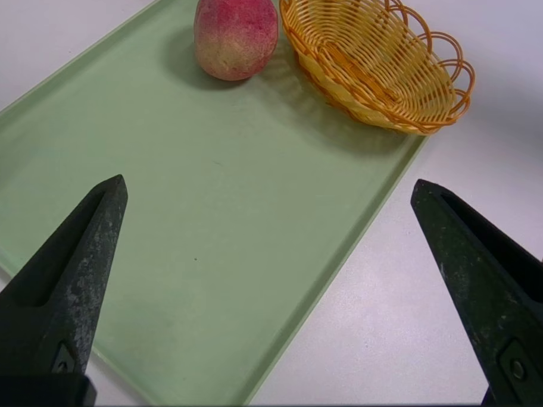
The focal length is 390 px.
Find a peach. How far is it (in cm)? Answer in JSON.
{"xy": [234, 31], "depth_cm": 28.5}
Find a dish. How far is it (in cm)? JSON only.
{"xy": [377, 62], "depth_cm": 35.6}
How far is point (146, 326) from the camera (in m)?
0.258
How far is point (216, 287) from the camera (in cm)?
27.5
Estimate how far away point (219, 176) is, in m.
0.306
